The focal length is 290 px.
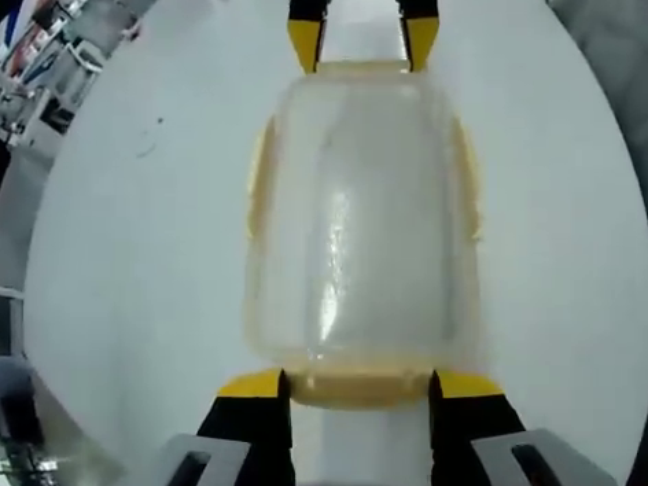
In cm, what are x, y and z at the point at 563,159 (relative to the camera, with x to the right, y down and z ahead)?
(20.9, -7.3, 18.5)

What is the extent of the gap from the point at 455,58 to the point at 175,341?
0.412m

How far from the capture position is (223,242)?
0.262 meters

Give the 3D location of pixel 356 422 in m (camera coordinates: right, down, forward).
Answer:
(0.020, 0.135, 0.189)

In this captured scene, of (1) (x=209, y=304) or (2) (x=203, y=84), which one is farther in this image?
(2) (x=203, y=84)

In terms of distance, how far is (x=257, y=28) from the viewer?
36.1 centimetres

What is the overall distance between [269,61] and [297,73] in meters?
0.061

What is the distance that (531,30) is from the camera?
0.738ft

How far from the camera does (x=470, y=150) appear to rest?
0.688ft

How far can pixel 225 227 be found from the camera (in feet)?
0.871

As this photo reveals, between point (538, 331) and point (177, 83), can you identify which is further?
point (177, 83)

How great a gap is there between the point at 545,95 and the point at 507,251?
180 millimetres

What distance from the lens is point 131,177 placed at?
346 millimetres

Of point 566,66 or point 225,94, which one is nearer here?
point 566,66

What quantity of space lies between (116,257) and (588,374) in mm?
518

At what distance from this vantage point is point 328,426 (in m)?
0.193

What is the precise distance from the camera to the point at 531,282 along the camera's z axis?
17.5 centimetres
